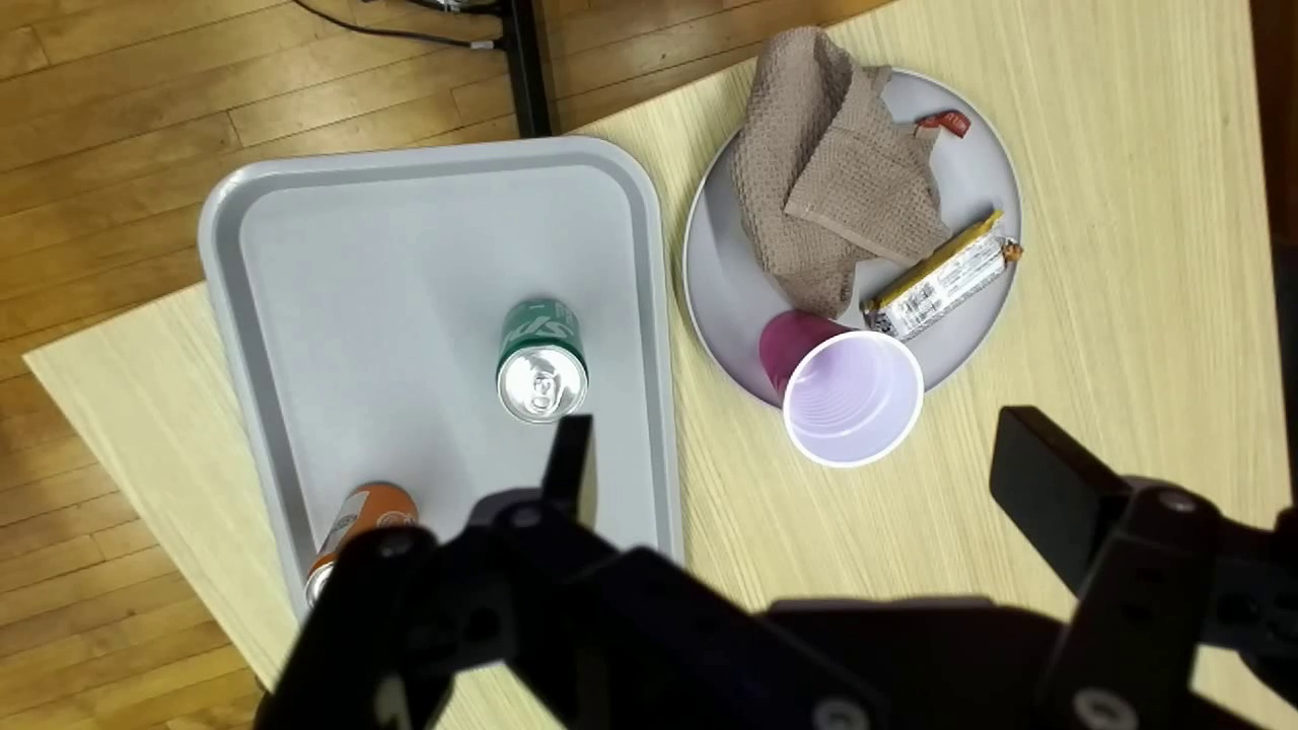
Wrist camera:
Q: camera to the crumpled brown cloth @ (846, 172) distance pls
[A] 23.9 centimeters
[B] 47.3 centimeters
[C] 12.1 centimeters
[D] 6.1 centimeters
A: [B] 47.3 centimeters
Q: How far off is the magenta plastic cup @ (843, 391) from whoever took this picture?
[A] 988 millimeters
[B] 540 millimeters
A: [B] 540 millimeters
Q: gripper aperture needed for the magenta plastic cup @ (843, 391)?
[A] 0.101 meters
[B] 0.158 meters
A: [A] 0.101 meters
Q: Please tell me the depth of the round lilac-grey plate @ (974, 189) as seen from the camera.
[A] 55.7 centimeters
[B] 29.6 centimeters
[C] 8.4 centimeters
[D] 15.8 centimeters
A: [A] 55.7 centimeters
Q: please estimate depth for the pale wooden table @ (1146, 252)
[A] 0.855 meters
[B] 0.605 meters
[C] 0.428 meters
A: [B] 0.605 meters
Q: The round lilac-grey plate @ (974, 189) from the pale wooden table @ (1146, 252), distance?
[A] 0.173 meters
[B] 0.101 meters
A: [A] 0.173 meters
